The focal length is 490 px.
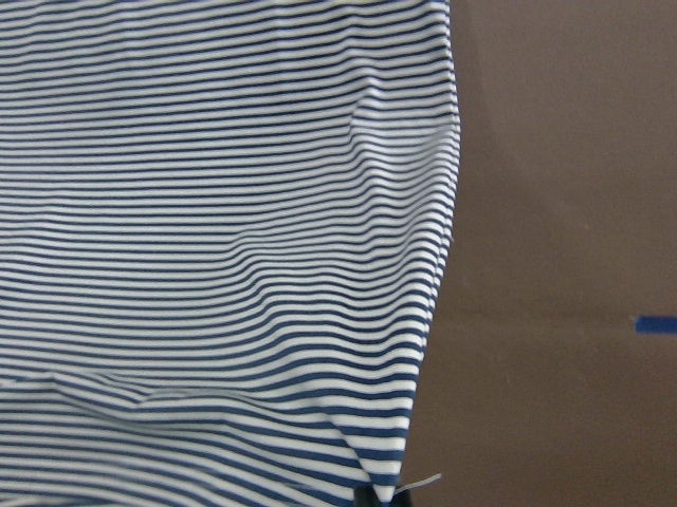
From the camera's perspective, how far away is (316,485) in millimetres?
185

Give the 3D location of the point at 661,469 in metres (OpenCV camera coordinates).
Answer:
(0.187, 0.127, 0.283)

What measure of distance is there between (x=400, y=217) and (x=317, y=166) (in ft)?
0.241

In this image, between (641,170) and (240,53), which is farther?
(240,53)

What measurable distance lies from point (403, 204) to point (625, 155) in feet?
0.409

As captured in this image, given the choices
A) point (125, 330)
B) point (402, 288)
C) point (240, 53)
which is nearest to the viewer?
point (402, 288)

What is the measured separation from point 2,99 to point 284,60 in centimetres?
22.5

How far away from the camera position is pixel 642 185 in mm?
268

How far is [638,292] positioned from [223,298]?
0.237 metres

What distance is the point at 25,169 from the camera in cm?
36.0

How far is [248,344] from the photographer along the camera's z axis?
0.861ft

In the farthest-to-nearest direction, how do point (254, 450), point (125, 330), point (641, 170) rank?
1. point (125, 330)
2. point (641, 170)
3. point (254, 450)

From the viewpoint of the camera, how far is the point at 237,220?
0.317 meters

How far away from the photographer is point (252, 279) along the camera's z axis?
0.939ft

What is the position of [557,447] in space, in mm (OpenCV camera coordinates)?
(132, 118, 295)

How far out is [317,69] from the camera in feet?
1.007

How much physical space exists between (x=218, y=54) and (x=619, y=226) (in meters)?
0.268

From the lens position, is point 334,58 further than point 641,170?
Yes

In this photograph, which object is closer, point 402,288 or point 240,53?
point 402,288

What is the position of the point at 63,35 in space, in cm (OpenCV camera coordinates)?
(-19.6, -15.4, 34.7)

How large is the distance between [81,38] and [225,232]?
0.586 feet

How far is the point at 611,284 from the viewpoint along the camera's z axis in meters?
0.278

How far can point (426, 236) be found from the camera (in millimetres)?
248
